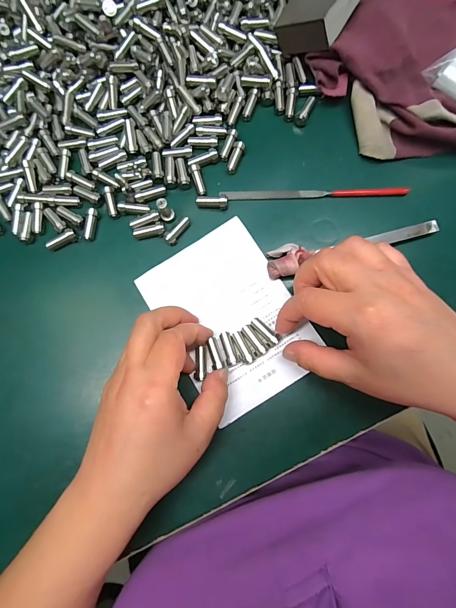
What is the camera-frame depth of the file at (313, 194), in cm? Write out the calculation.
Opposite edges: (219, 196), (409, 193)
True size across the view ≈ 16.2 cm
Size in pixels = √((409 − 219)² + (196 − 193)²) = 190 px
Focal length ≈ 330 px
Distance = focal length × true size ÷ size in pixels = 330 × 16.2 ÷ 190 = 28.1 cm
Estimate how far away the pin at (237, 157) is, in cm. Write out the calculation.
Opposite edges: (242, 141), (229, 174)
True size across the view ≈ 3.1 cm
Size in pixels = √((242 − 229)² + (174 − 141)²) = 35 px
Distance = focal length × true size ÷ size in pixels = 330 × 3.1 ÷ 35 = 29.2 cm
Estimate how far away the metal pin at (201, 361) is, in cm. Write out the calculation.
Opposite edges: (200, 345), (200, 382)
True size across the view ≈ 2.8 cm
Size in pixels = 382 − 345 = 37 px
Distance = focal length × true size ÷ size in pixels = 330 × 2.8 ÷ 37 = 25.0 cm
